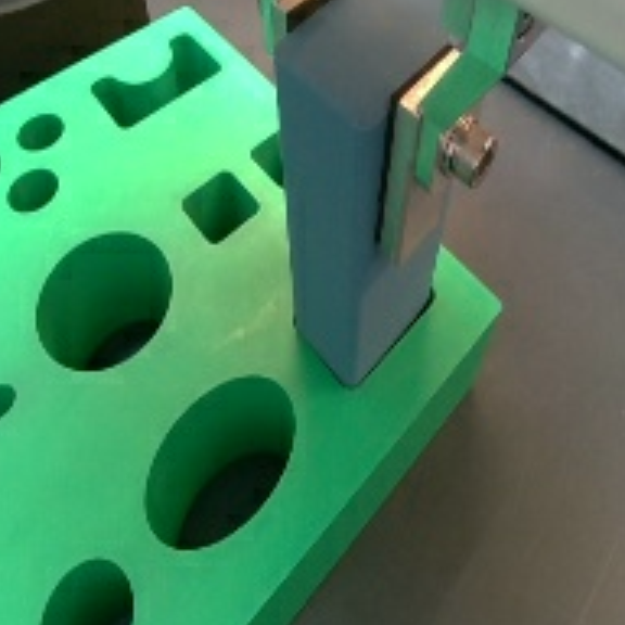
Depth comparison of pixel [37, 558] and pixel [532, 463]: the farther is pixel [532, 463].
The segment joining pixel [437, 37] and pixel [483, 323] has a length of 0.106 m.
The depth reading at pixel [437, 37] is 0.121 m.
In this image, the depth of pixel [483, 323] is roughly 0.203 m.
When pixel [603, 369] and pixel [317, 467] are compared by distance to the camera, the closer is pixel [317, 467].
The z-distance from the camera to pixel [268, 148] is 0.254 m.
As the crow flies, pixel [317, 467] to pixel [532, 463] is 0.112 m.
